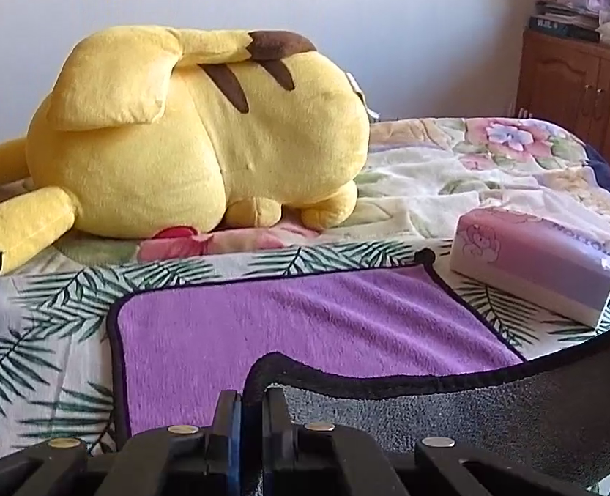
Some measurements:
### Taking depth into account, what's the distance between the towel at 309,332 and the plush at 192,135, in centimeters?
25.8

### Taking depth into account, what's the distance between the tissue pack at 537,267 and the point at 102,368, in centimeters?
35.7

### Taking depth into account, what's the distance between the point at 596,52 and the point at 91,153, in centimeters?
154.6

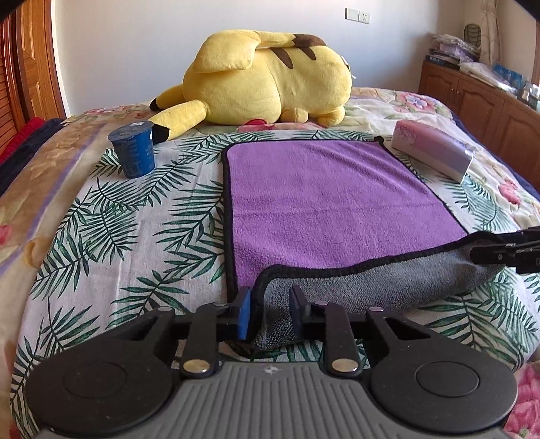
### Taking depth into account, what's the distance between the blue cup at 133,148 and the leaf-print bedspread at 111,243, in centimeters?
13.5

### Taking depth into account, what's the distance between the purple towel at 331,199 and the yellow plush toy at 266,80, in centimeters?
33.1

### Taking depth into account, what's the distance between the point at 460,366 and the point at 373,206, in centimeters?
23.7

